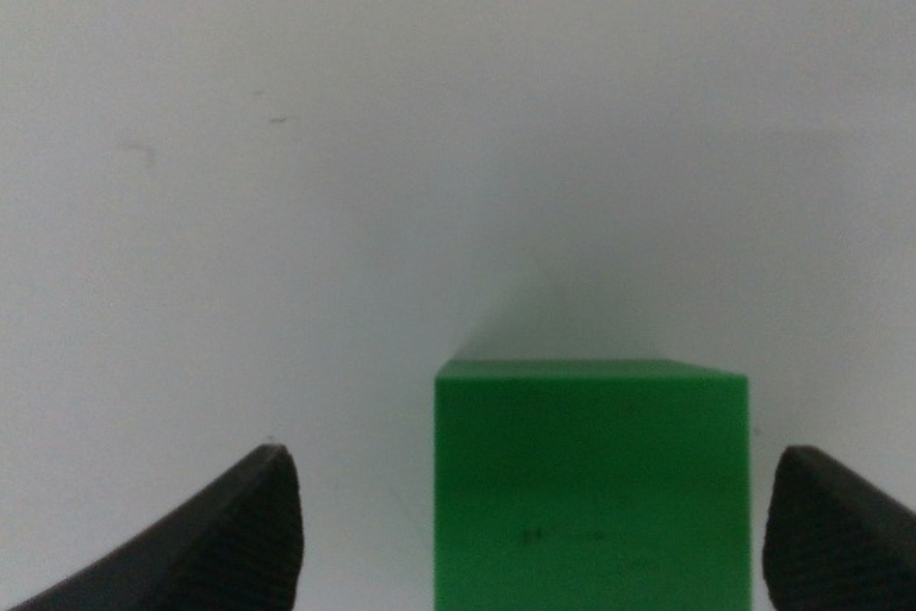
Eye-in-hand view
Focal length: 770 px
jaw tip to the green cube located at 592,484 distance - 1.0 cm
